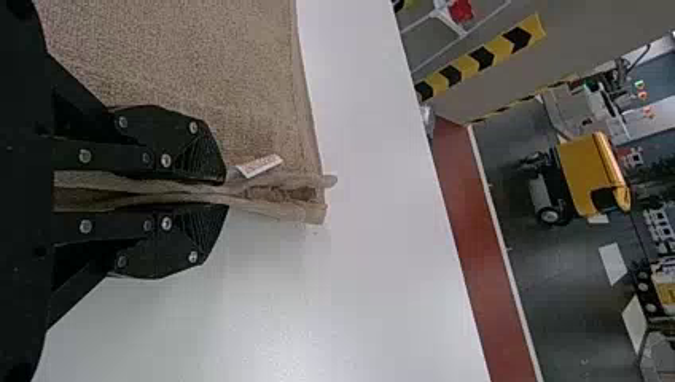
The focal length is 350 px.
### In this image, which is closer: the towel @ (x=183, y=62) or point (x=656, y=144)?
the towel @ (x=183, y=62)

### From where the camera sits, does point (x=575, y=61) lie nearer than point (x=132, y=18)?
no

### How far away from the viewer does point (x=440, y=271) sit?
356 millimetres

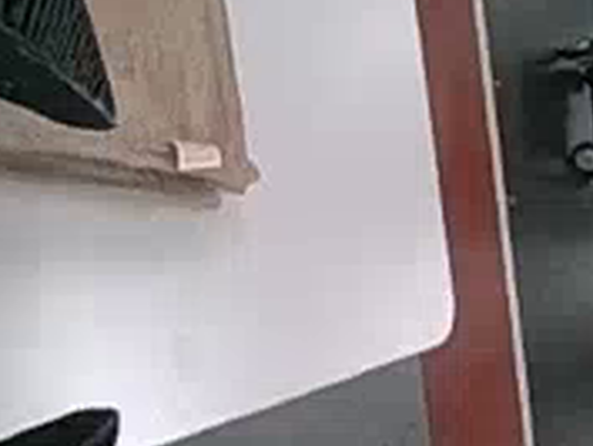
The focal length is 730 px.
### In this image, which is closer: point (x=443, y=196) or the towel @ (x=149, y=18)?
the towel @ (x=149, y=18)

### From where the camera sits, does point (x=82, y=206) lie nearer than point (x=383, y=223)?
yes

### How far away from the viewer does point (x=132, y=243) sit?
361 millimetres

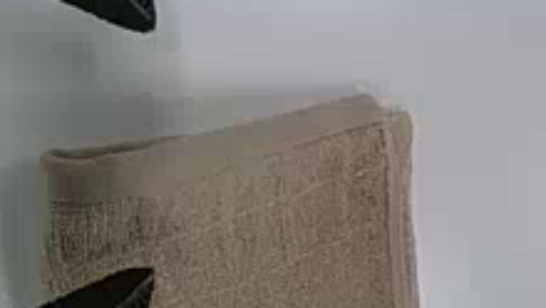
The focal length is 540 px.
### In this image, which is closer: point (x=534, y=219) or the towel @ (x=266, y=262)?
the towel @ (x=266, y=262)

### From where the camera sits, does point (x=264, y=182) lie nearer than point (x=45, y=45)?
no

### How far away from the viewer does point (x=363, y=296) sit?
269 millimetres

